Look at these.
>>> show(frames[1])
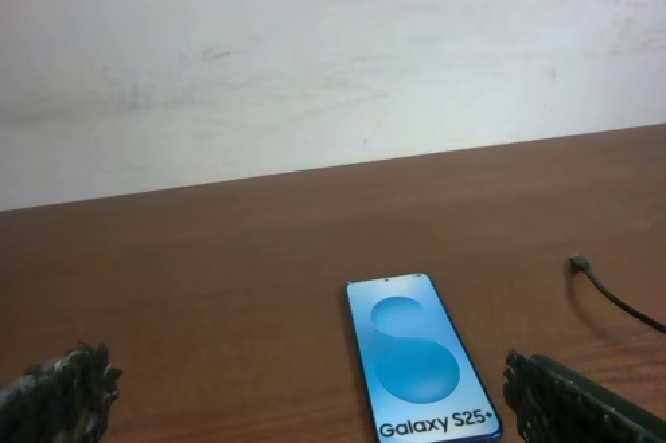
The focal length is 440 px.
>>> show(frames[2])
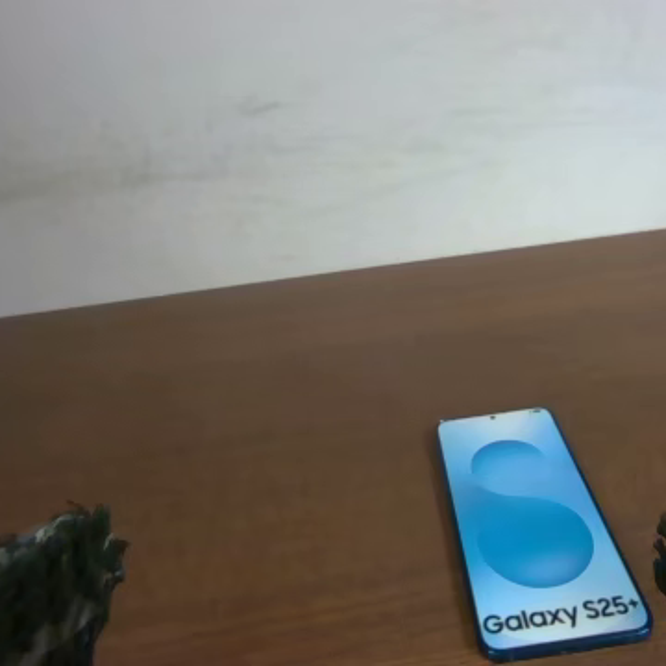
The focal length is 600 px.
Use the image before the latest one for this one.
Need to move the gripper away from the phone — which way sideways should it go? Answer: left
